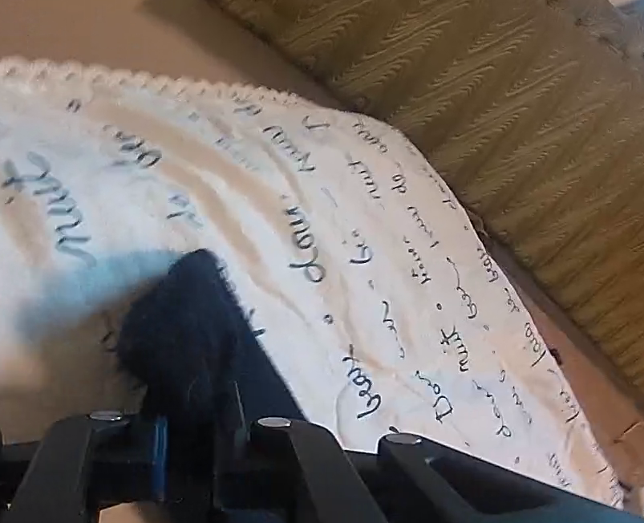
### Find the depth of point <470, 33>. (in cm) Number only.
60.1

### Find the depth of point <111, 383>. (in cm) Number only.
15.7

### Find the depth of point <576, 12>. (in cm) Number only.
59.4

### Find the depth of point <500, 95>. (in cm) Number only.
65.9

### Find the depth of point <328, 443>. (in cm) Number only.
10.0

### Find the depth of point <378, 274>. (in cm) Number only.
34.1

